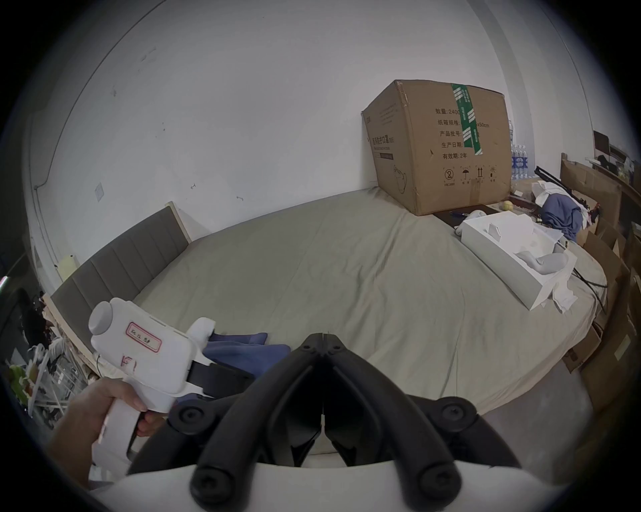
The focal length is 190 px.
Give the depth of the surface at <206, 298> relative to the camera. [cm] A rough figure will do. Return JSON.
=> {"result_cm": 53}
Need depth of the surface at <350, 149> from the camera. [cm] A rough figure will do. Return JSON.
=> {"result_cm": 106}
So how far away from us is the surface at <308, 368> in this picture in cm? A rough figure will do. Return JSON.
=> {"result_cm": 8}
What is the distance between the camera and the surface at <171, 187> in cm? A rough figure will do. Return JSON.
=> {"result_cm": 114}
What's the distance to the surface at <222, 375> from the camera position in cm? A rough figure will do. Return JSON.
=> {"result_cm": 15}
